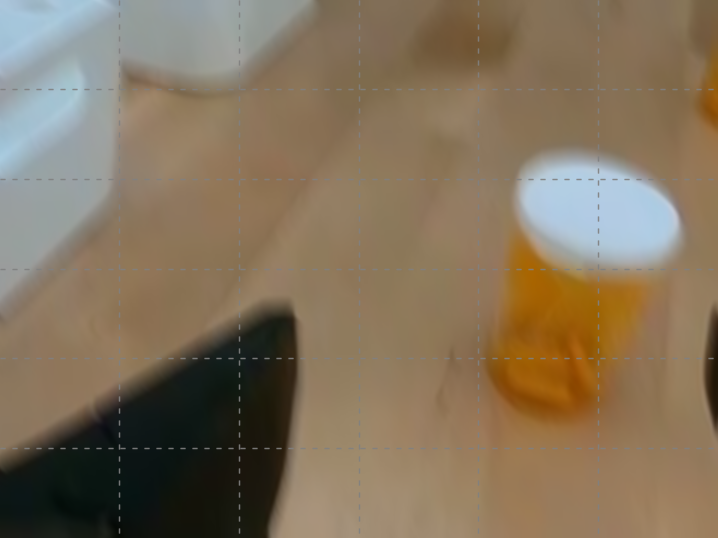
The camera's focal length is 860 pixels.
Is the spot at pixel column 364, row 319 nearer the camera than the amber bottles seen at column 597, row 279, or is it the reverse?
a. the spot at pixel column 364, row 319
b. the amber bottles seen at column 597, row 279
b
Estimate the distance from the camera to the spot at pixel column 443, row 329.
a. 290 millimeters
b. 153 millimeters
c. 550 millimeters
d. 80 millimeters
a
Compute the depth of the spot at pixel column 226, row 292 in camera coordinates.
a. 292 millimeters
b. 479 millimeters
a
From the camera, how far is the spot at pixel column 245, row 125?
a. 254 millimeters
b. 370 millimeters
b
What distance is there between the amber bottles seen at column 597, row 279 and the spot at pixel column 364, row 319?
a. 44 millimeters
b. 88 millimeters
b
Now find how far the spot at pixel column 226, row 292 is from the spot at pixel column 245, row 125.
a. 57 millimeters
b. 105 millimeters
b
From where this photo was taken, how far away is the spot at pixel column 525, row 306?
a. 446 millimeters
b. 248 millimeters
b
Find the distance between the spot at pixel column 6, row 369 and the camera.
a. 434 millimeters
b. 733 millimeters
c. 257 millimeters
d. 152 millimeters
c
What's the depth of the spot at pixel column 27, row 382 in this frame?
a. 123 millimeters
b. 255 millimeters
b
